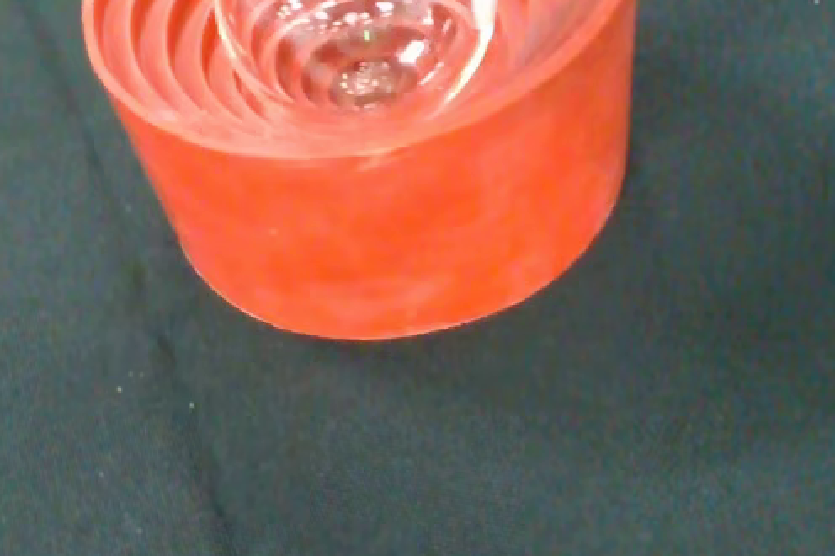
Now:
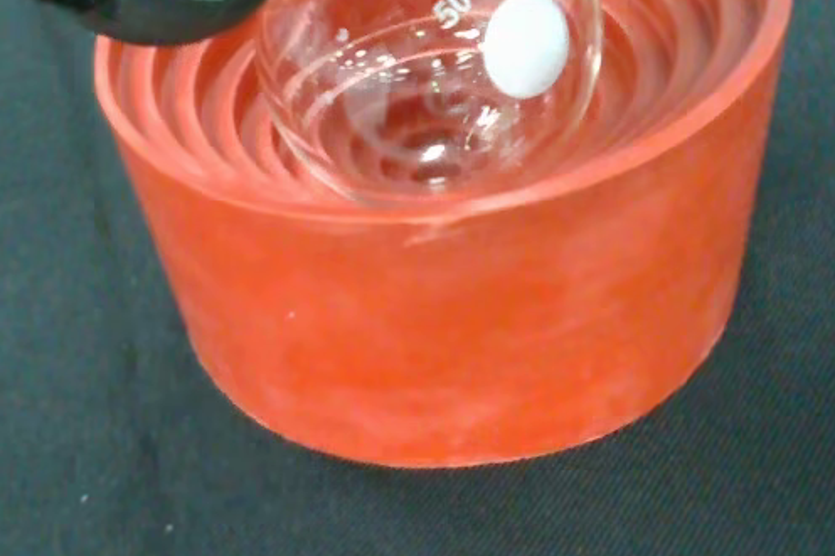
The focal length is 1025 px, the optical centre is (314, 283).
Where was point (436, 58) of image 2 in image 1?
[362, 5]
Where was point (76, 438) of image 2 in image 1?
[104, 344]
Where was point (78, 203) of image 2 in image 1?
[68, 143]
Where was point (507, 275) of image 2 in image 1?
[436, 187]
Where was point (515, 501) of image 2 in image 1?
[459, 355]
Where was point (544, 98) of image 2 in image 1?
[455, 32]
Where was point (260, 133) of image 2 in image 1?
[224, 77]
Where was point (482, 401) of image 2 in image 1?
[426, 283]
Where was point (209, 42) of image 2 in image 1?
[175, 4]
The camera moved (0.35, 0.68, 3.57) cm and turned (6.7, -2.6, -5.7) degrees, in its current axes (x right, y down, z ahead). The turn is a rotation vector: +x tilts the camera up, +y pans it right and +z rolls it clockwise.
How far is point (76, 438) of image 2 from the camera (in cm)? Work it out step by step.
In image 1: (104, 344)
Lens distortion: small
Corrected for the turn = (104, 344) rotated by (-6.7, 2.6, 5.7) degrees = (139, 445)
Shift in x = 139 − 76 = 63 px
Pixels from centre = 139 − 314 = -175 px
Depth = (focal length × move right − pixels from centre × move ahead) ÷ shift = (1025 × 0.35 − (-175) × 3.57) ÷ 63 = (358.75 − (-624.75)) ÷ 63 = 983.5 ÷ 63 = 15.6 cm
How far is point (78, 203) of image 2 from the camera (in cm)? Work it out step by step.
In image 1: (68, 143)
Lens distortion: small
Corrected for the turn = (68, 143) rotated by (-6.7, 2.6, 5.7) degrees = (128, 243)
Shift in x = 128 − 78 = 50 px
Pixels from centre = 128 − 314 = -186 px
Depth = (focal length × move right − pixels from centre × move ahead) ÷ shift = (1025 × 0.35 − (-186) × 3.57) ÷ 50 = (358.75 − (-664.02)) ÷ 50 = 1022.77 ÷ 50 = 20.5 cm
